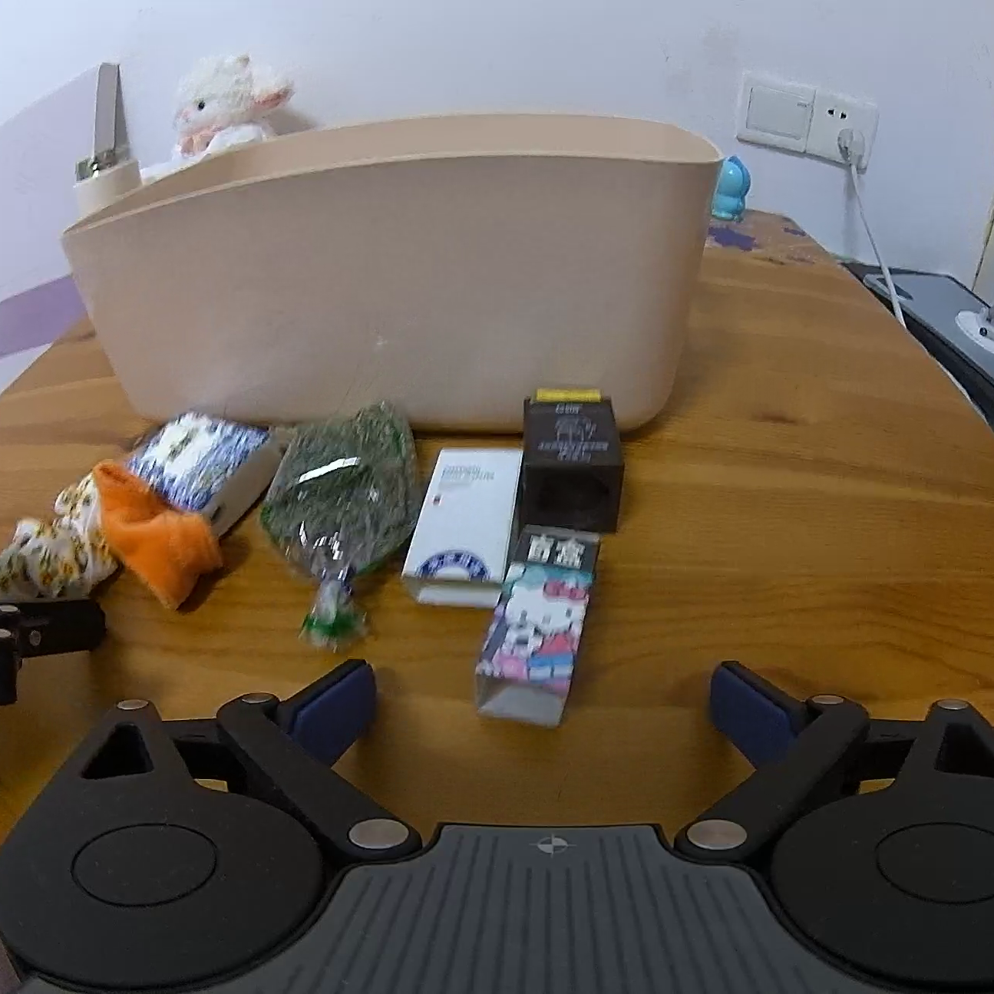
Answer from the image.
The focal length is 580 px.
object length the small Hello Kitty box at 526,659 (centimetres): 5.6
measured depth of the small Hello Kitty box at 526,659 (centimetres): 14.0
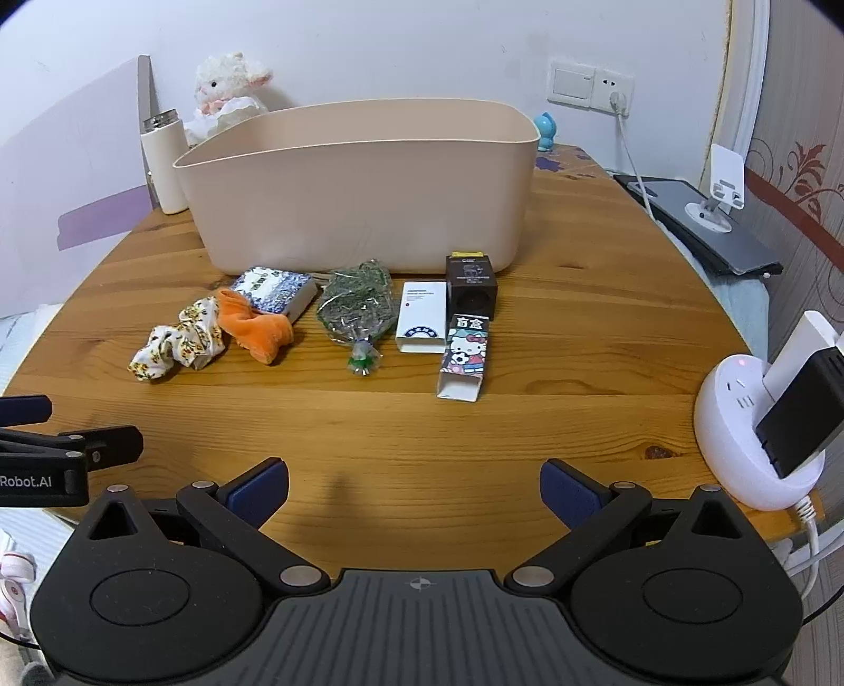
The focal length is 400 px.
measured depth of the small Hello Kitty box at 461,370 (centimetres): 21.8
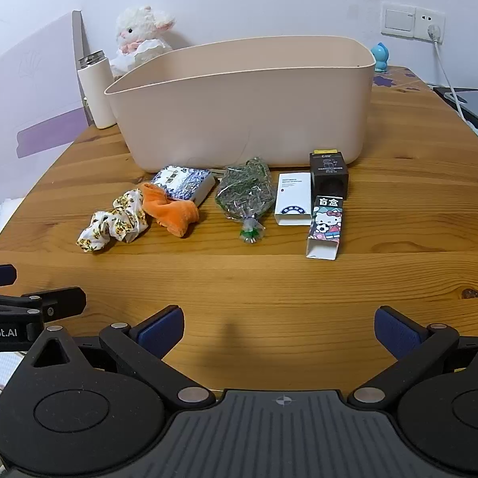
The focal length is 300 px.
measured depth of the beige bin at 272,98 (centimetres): 25.2
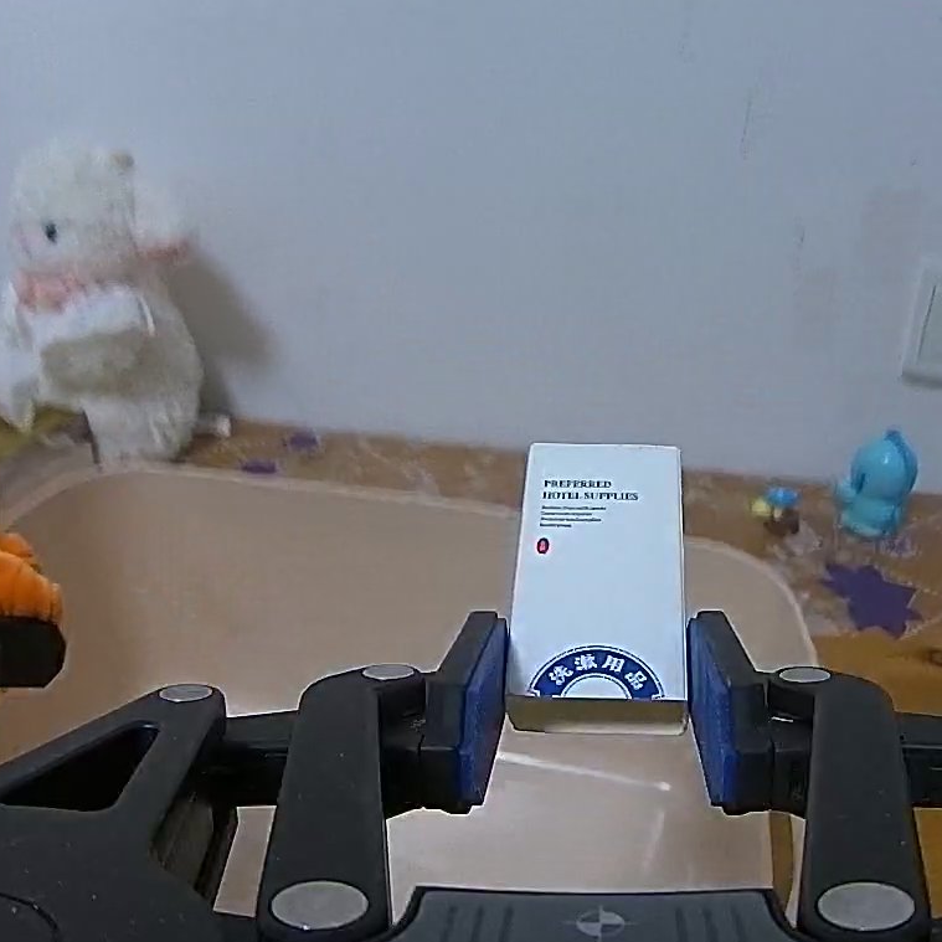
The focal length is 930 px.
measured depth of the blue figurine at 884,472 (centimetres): 59.3
